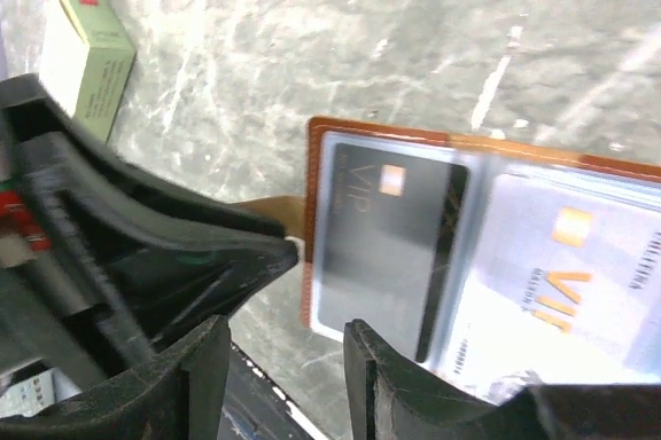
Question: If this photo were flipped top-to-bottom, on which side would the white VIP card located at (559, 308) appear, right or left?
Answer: Right

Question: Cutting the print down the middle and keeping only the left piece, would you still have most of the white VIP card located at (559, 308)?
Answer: No

